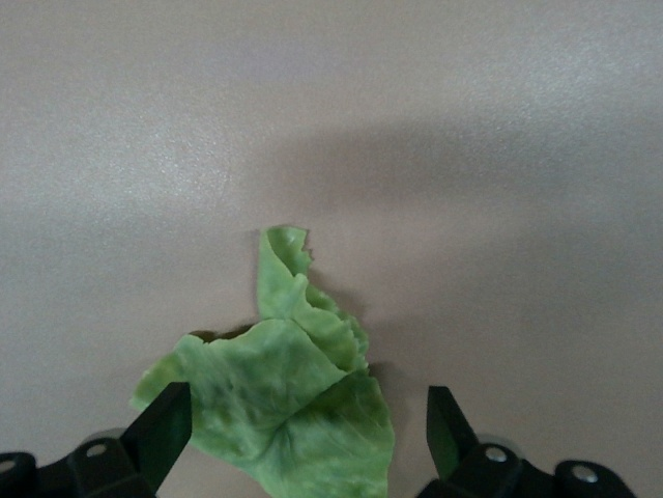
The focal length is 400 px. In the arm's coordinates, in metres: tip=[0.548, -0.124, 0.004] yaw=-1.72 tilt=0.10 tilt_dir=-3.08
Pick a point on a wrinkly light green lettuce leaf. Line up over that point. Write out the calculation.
Wrinkly light green lettuce leaf: pixel (291, 409)
Where the gripper would land: (309, 405)
Gap right in the picture ≈ -0.006 m
Gap up in the picture ≈ 0.002 m
Picture right, in the arm's axes = (cos(yaw), sin(yaw)) = (cos(-1.72), sin(-1.72)) = (-0.149, -0.989)
Picture up, in the arm's axes = (-sin(yaw), cos(yaw)) = (0.989, -0.149)
Move = gap right * picture right + gap up * picture up = -0.006 * (-0.149, -0.989) + 0.002 * (0.989, -0.149) = (0.003, 0.006) m
Target = tip + move = (0.548, -0.124) + (0.003, 0.006) = (0.551, -0.118) m
Length of the move = sqrt(0.003^2 + 0.006^2) = 0.007 m
Lined up already (within 0.02 m)? 0.007 < 0.02, so yes
